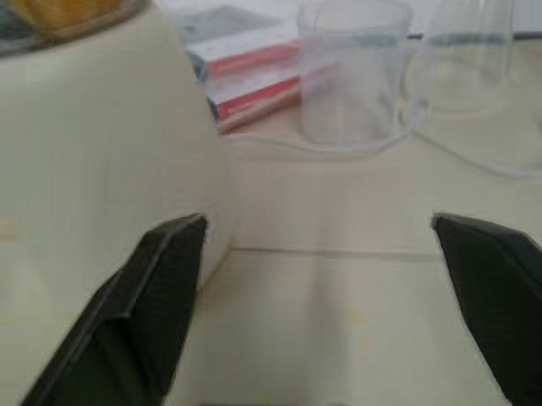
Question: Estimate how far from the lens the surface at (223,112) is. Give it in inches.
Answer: 12.8 inches

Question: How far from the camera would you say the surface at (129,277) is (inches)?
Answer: 2.5 inches

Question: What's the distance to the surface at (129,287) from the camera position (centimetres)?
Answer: 6.2 centimetres

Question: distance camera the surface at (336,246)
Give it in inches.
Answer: 8.6 inches

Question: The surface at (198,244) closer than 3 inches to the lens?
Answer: no

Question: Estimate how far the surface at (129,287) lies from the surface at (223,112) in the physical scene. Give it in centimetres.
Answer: 28.3 centimetres

